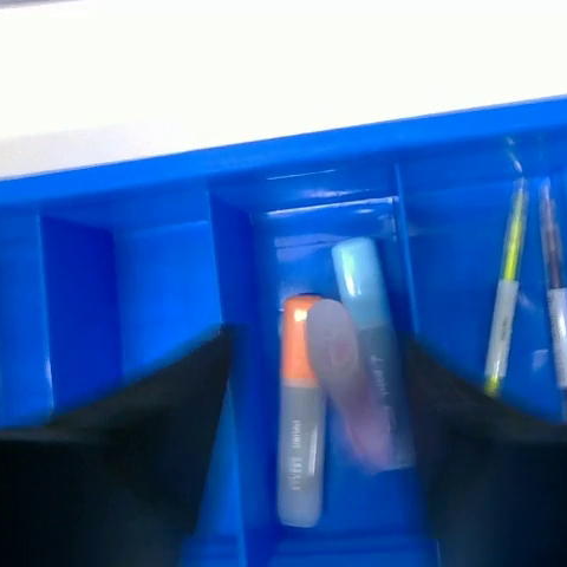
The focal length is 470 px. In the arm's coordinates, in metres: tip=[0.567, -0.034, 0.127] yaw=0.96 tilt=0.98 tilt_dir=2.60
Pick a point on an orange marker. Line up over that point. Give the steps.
Orange marker: pixel (302, 402)
Spot straight below the gripper: (338, 336)
Offset right in the picture ≈ -0.018 m
Offset up in the picture ≈ -0.033 m
Picture right, in the arm's axes = (cos(yaw), sin(yaw)) = (cos(0.96), sin(0.96)) = (0.574, 0.819)
Picture up, in the arm's axes = (-sin(yaw), cos(yaw)) = (-0.819, 0.574)
Move = offset right · picture right + offset up · picture up = -0.018 · (0.574, 0.819) + (-0.033) · (-0.819, 0.574) = (0.017, -0.034) m
New position = tip + move = (0.567, -0.034) + (0.017, -0.034) = (0.584, -0.068) m
Distance to move = √(0.017² + (-0.034)²) = 0.038 m
Lined up before the move (within 0.02 m)? 0.038 ≥ 0.02, so no
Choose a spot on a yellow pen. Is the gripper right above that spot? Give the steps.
Yellow pen: pixel (500, 341)
Spot straight below the gripper: (338, 336)
Offset right in the picture ≈ 0.081 m
Offset up in the picture ≈ -0.002 m
Picture right, in the arm's axes = (cos(yaw), sin(yaw)) = (cos(0.96), sin(0.96)) = (0.574, 0.819)
Picture up, in the arm's axes = (-sin(yaw), cos(yaw)) = (-0.819, 0.574)
Move = offset right · picture right + offset up · picture up = 0.081 · (0.574, 0.819) + (-0.002) · (-0.819, 0.574) = (0.048, 0.065) m
New position = tip + move = (0.567, -0.034) + (0.048, 0.065) = (0.615, 0.031) m
Distance to move = √(0.048² + 0.065²) = 0.081 m
Lined up (within 0.02 m)? 0.081 ≥ 0.02, so no
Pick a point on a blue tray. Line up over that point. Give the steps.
Blue tray: pixel (92, 268)
Spot straight below the gripper: (338, 336)
Offset right in the picture ≈ -0.131 m
Offset up in the picture ≈ 0.034 m
Picture right, in the arm's axes = (cos(yaw), sin(yaw)) = (cos(0.96), sin(0.96)) = (0.574, 0.819)
Picture up, in the arm's axes = (-sin(yaw), cos(yaw)) = (-0.819, 0.574)
Move = offset right · picture right + offset up · picture up = -0.131 · (0.574, 0.819) + 0.034 · (-0.819, 0.574) = (-0.103, -0.088) m
New position = tip + move = (0.567, -0.034) + (-0.103, -0.088) = (0.464, -0.122) m
Distance to move = √((-0.103)² + (-0.088)²) = 0.135 m
Lined up before the move (within 0.02 m)? 0.135 ≥ 0.02, so no
